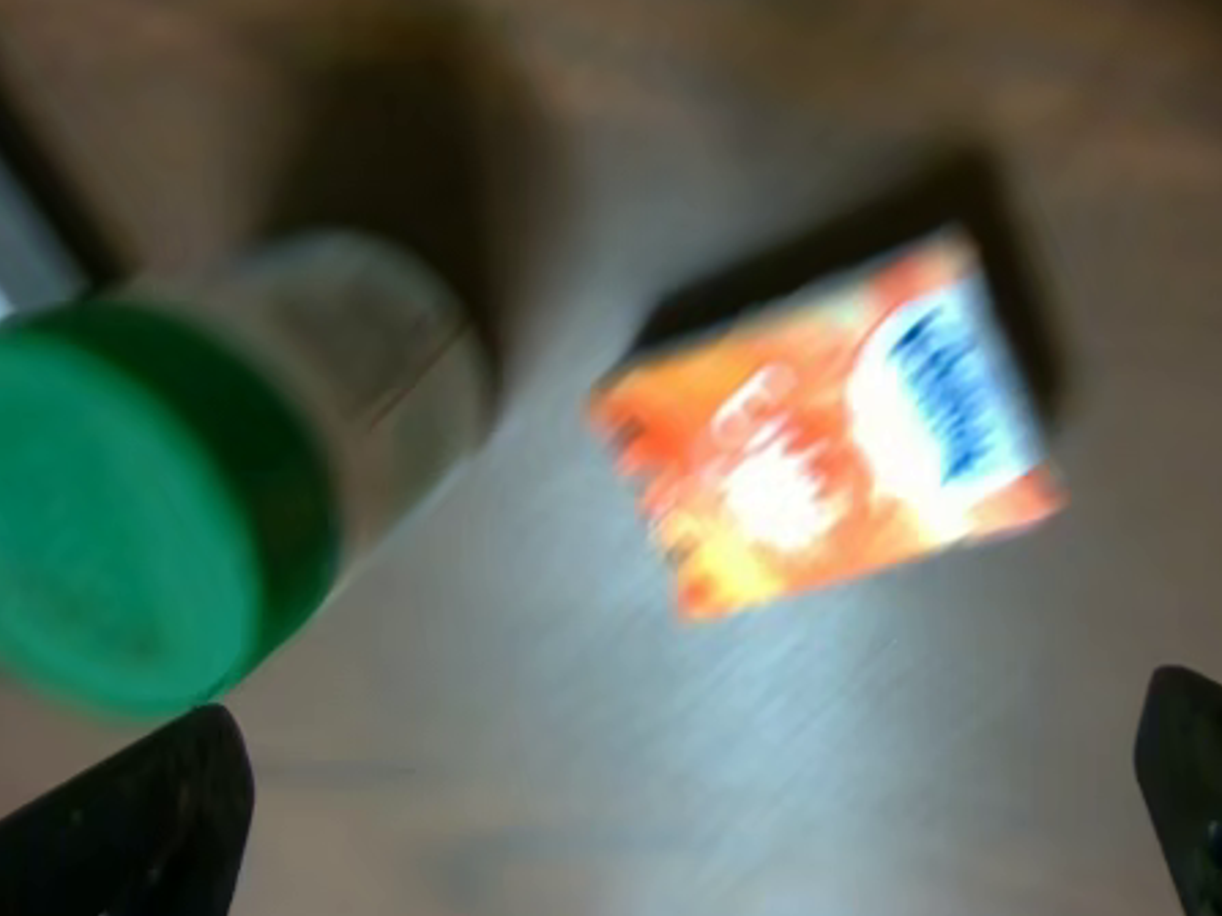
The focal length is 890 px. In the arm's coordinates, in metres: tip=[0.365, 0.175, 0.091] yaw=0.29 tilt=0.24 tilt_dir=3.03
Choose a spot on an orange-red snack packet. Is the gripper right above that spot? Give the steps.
Orange-red snack packet: pixel (826, 438)
Going straight down, the gripper lands at: (761, 495)
Error right in the picture ≈ 0.012 m
Error up in the picture ≈ 0.012 m
Picture right, in the arm's axes = (cos(yaw), sin(yaw)) = (cos(0.29), sin(0.29)) = (0.958, 0.286)
Picture up, in the arm's axes = (-sin(yaw), cos(yaw)) = (-0.286, 0.958)
Move = error right · picture right + error up · picture up = 0.012 · (0.958, 0.286) + 0.012 · (-0.286, 0.958) = (0.008, 0.015) m
New position = tip + move = (0.365, 0.175) + (0.008, 0.015) = (0.373, 0.190) m
Length of the move = √(0.008² + 0.015²) = 0.017 m
Lined up (within 0.02 m)? 0.017 < 0.02, so yes
